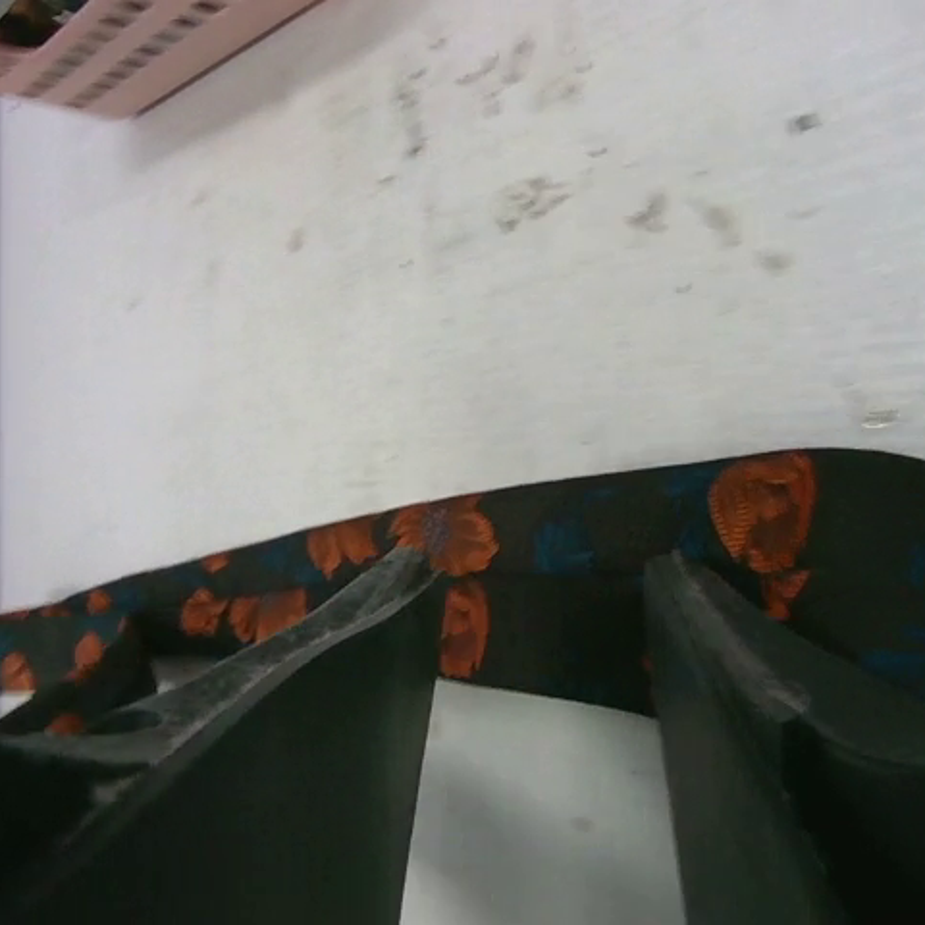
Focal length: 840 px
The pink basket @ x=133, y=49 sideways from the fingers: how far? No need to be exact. left: 136 millimeters
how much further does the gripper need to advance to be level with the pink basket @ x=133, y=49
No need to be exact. 193 millimeters
